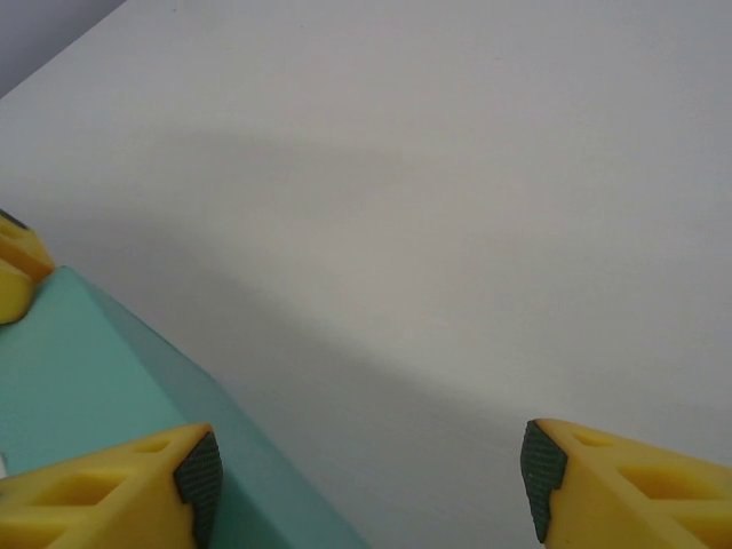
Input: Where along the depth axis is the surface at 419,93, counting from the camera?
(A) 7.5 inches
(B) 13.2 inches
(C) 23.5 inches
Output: B
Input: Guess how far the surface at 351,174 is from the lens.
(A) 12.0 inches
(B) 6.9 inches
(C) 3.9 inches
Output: A
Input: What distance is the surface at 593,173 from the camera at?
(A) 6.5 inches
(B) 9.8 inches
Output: B
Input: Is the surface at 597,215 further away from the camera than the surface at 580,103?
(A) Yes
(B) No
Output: B
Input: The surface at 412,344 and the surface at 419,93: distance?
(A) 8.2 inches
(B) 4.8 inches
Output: A
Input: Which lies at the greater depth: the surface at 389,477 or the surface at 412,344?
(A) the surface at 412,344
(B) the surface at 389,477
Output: A
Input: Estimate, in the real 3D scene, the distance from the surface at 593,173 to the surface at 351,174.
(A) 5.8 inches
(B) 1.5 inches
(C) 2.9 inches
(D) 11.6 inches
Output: A
